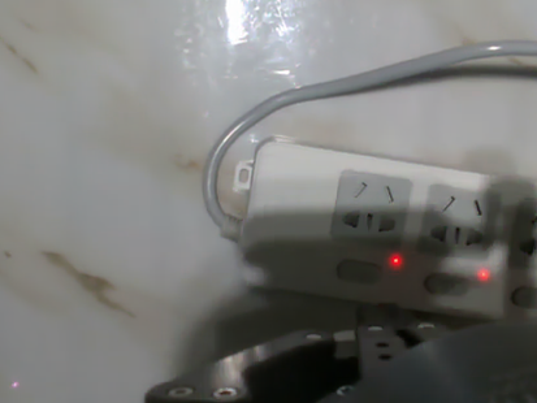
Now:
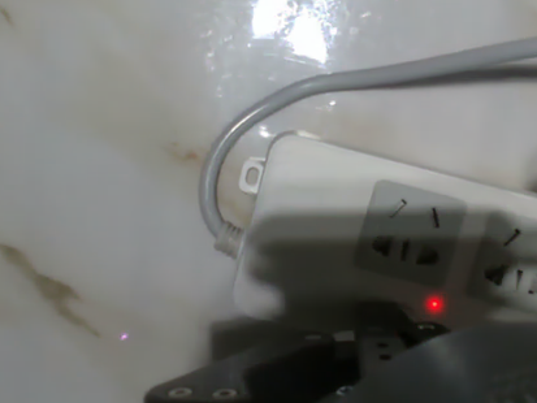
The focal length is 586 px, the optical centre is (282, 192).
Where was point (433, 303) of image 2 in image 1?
[395, 260]
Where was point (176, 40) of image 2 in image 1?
[171, 73]
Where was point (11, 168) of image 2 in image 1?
[47, 189]
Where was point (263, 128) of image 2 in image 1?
[248, 135]
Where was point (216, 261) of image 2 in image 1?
[221, 247]
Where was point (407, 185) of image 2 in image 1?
[366, 171]
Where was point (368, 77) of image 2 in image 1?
[328, 88]
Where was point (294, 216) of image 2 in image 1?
[280, 204]
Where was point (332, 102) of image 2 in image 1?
[301, 109]
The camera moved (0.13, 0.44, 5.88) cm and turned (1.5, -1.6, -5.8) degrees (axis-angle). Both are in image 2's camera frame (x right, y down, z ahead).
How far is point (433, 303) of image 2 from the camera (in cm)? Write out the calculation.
Same point in image 1: (395, 260)
Lens distortion: small
With the camera's turn undone = (395, 260) rotated by (-1.5, 1.6, 5.8) degrees = (404, 288)
Shift in x = 404 - 433 = -29 px
Pixels from centre = 404 - 282 = 122 px
Depth = (focal length * move right - pixels from centre * move ahead) / shift = (586 * 0.13 - 122 * 5.88) / (-29) = (76.18 - 717.36) / (-29) = -641.18 / (-29) = 22.1 cm
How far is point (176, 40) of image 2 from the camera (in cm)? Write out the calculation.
Same point in image 1: (171, 73)
Lens distortion: small
With the camera's turn undone = (171, 73) rotated by (-1.5, 1.6, 5.8) degrees = (200, 80)
Shift in y = 80 - 40 = 40 px
Pixels from centre = 80 - 192 = -112 px
Depth = (focal length * move down - pixels from centre * move ahead) / shift = (586 * 0.44 - (-112) * 5.88) / 40 = (257.84 - (-658.56)) / 40 = 916.4 / 40 = 22.9 cm
